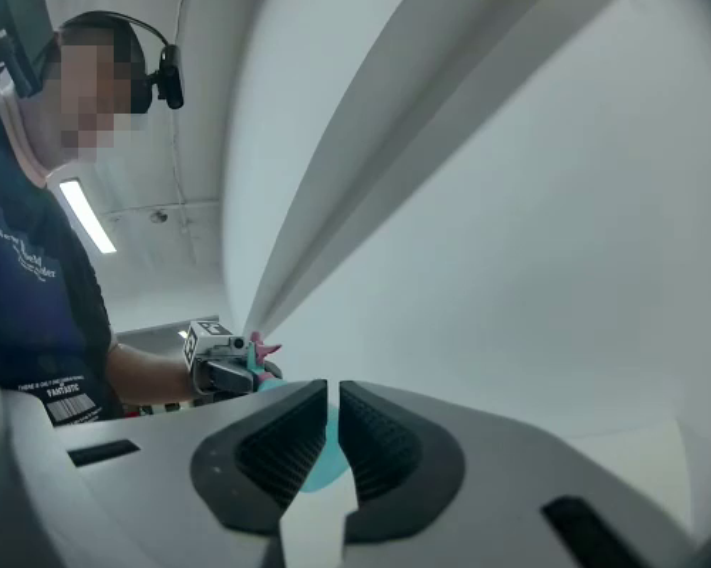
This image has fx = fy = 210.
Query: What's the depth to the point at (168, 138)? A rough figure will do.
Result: Approx. 1.4 m.
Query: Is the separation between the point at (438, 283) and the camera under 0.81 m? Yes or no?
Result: Yes.
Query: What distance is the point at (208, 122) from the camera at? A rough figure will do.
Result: Approx. 1.3 m.
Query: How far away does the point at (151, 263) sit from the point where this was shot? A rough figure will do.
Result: Approx. 2.7 m.
